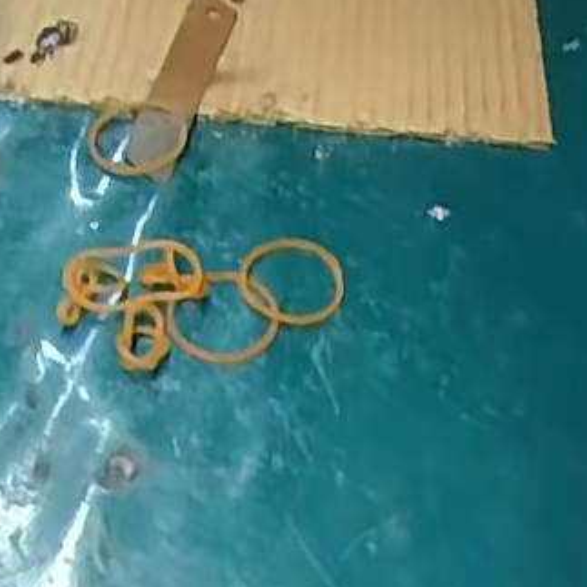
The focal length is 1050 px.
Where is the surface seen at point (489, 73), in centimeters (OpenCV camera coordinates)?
(6.8, -7.6, 36.4)

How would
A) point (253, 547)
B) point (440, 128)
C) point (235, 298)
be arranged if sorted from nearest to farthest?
point (253, 547) → point (235, 298) → point (440, 128)

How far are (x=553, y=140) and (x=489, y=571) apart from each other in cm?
15.5

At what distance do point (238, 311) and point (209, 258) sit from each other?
23mm

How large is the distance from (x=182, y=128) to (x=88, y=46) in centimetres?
5.5

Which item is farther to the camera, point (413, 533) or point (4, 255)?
point (4, 255)

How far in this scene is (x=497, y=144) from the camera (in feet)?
1.14

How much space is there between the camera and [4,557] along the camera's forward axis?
251mm

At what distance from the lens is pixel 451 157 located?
0.35m

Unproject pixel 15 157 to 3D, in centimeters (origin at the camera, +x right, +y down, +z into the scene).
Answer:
(-8.9, -4.3, 33.4)

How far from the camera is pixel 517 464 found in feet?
0.91

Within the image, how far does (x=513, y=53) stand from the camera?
0.37 meters

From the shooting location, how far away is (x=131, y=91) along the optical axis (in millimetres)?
355

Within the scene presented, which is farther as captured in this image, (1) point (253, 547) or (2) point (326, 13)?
(2) point (326, 13)

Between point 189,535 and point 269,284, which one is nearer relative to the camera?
point 189,535

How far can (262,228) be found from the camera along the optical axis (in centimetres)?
32.3

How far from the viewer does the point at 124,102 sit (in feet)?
1.16

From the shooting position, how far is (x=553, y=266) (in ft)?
1.05

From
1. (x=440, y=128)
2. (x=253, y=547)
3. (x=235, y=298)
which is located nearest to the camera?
(x=253, y=547)

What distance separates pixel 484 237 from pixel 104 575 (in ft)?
0.50

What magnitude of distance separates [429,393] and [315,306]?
0.137 ft

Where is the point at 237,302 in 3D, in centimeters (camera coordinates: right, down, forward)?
(-1.6, 0.3, 30.3)

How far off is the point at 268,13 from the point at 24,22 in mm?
87
